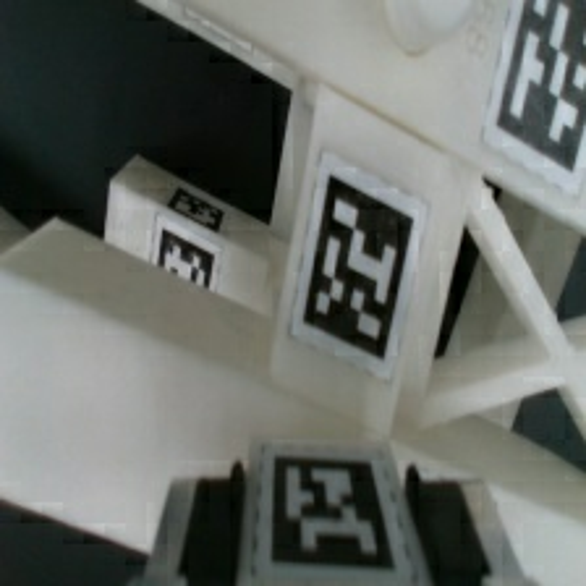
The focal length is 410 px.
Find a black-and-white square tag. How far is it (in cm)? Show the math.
Location: (362, 247)
Edges: (305, 255), (412, 277)
Size in pixels = sqrt((412 - 305)**2 + (277 - 255)**2) = 109 px
Actual size ~ 2.5 cm
Depth = focal length * actual size / size in pixels = 410 * 2.5 / 109 = 9.4 cm
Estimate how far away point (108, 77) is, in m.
0.176
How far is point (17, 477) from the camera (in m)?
0.097
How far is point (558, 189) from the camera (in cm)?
9.6
